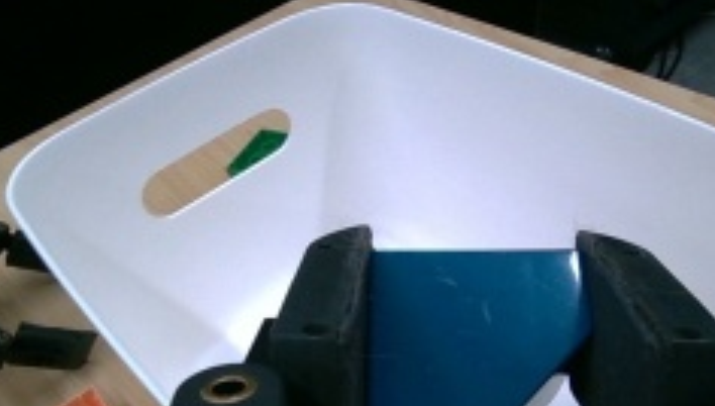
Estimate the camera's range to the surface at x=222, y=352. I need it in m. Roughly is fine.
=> 0.35 meters, roughly.
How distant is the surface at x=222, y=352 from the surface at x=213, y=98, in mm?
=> It's about 134 millimeters.
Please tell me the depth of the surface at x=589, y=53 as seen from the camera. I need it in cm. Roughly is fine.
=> Depth: 153 centimeters.
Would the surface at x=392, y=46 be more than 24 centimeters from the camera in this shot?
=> yes
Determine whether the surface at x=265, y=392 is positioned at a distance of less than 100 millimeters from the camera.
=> yes
